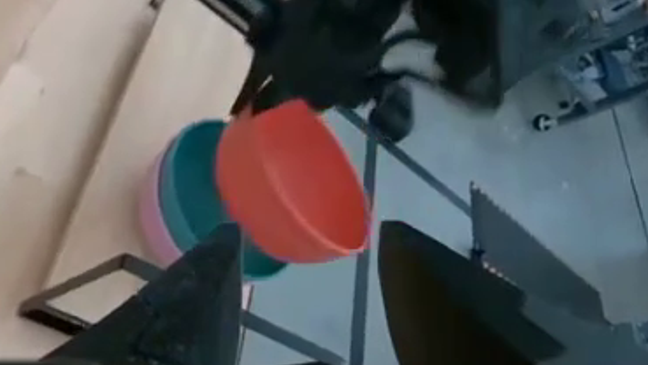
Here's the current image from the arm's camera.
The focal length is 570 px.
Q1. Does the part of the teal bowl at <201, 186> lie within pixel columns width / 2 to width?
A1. No.

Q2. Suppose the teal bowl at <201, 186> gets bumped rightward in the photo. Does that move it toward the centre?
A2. Yes.

